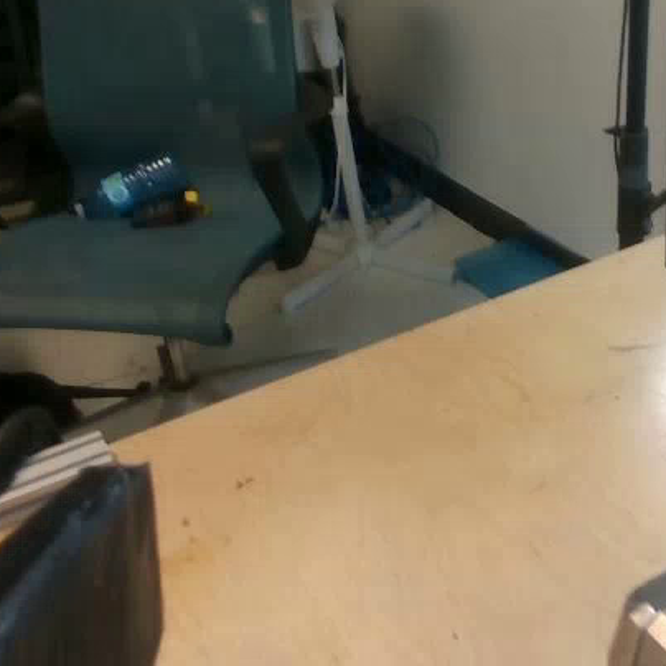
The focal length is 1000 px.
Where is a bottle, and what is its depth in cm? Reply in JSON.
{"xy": [124, 192], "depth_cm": 169.2}
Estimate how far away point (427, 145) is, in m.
2.718
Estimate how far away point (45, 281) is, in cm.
151.6
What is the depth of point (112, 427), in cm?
202.8
